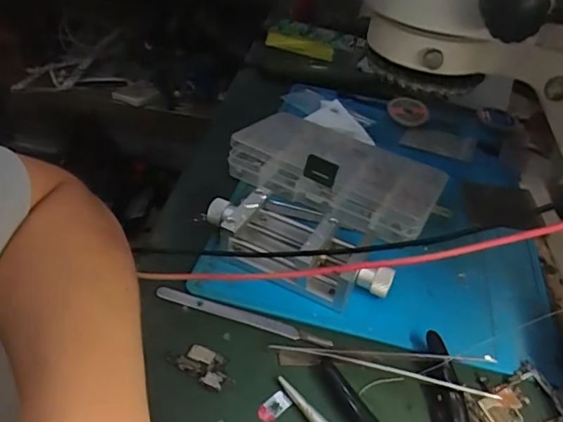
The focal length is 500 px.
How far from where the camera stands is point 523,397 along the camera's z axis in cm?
29.2

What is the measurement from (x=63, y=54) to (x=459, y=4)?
3.365ft

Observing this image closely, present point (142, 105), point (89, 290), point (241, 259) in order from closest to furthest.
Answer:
point (89, 290), point (241, 259), point (142, 105)

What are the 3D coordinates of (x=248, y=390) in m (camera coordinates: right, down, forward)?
(-0.018, 0.101, 0.279)

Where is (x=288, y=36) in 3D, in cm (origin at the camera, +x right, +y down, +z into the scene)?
(0.8, -21.9, 62.3)

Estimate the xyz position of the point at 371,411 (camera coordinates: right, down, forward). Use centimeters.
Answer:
(5.1, 11.3, 27.9)

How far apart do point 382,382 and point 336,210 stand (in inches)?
5.68

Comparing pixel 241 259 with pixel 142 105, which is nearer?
pixel 241 259

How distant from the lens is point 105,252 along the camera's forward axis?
28.6 cm

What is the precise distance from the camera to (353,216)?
38.6 cm

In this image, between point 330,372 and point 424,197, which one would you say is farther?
point 424,197

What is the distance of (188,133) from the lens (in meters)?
1.078

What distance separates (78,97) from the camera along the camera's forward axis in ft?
3.210

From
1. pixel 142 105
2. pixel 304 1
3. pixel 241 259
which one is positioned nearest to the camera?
pixel 241 259

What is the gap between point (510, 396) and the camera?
0.953 ft

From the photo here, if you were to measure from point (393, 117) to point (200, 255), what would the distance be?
0.935ft

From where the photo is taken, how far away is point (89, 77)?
3.333 feet

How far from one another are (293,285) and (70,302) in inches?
5.52

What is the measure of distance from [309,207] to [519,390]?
0.194 m

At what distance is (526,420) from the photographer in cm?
28.0

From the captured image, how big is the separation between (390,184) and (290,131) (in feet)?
0.352

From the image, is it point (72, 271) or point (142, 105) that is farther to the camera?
point (142, 105)

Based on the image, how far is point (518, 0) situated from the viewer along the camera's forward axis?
25.0cm
